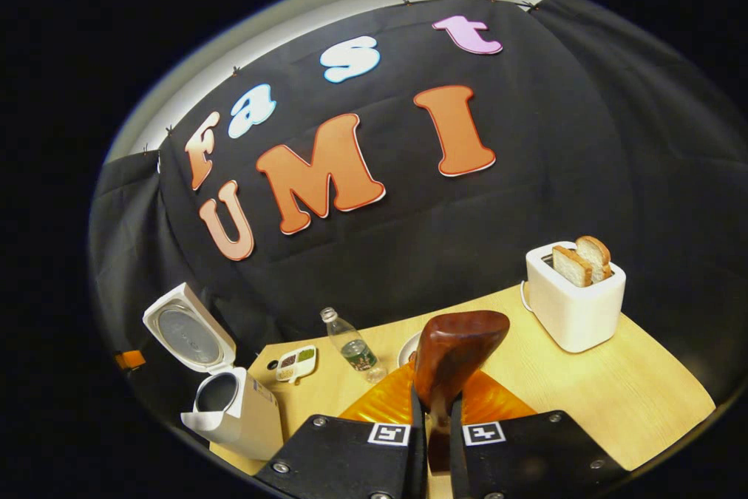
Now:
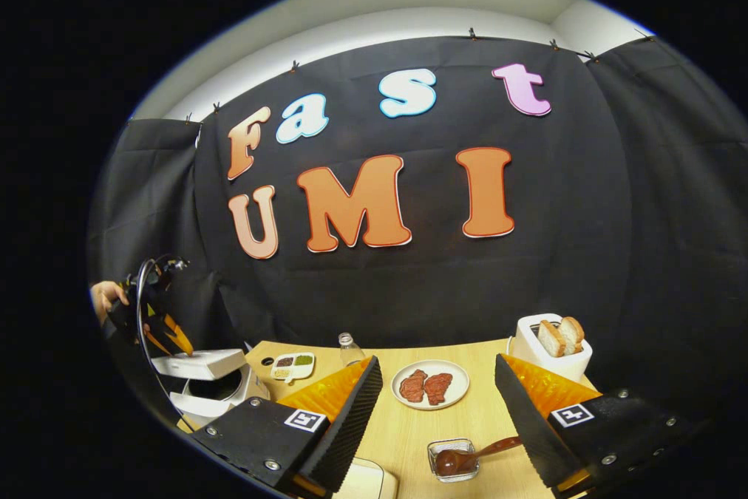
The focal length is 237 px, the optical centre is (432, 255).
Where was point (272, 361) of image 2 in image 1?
[277, 363]
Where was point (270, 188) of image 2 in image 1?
[232, 182]
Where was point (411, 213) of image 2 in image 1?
[378, 165]
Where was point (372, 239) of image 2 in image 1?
[345, 203]
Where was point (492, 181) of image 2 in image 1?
[459, 116]
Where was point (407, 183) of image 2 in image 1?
[367, 137]
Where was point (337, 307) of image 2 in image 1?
[329, 288]
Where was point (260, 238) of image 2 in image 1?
[235, 237]
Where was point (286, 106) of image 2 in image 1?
[233, 105]
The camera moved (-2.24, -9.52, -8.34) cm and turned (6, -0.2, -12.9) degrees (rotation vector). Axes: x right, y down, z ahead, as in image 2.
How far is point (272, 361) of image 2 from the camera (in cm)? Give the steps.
Match in image 1: (277, 363)
Lens distortion: too large to triangulate
Depth ≈ 65.5 cm
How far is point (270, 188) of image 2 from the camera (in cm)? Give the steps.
Match in image 1: (232, 182)
Lens distortion: too large to triangulate
Depth ≈ 68.7 cm
